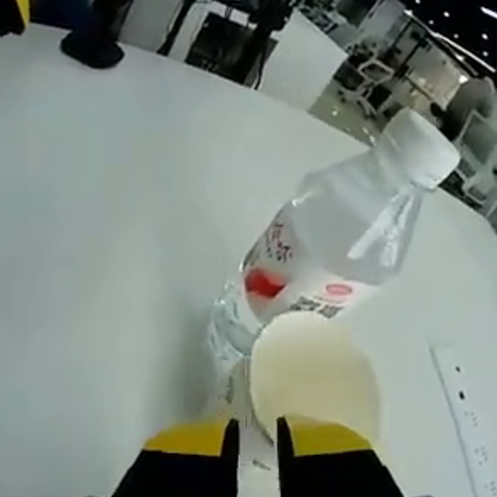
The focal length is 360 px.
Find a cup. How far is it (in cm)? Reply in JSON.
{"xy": [313, 367], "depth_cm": 16.0}
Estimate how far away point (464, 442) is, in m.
0.30
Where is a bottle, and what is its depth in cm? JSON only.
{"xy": [330, 252], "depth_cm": 16.7}
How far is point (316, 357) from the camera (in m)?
0.16
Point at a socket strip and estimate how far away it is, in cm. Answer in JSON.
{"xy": [460, 413], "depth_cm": 32.6}
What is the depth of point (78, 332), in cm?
20.6
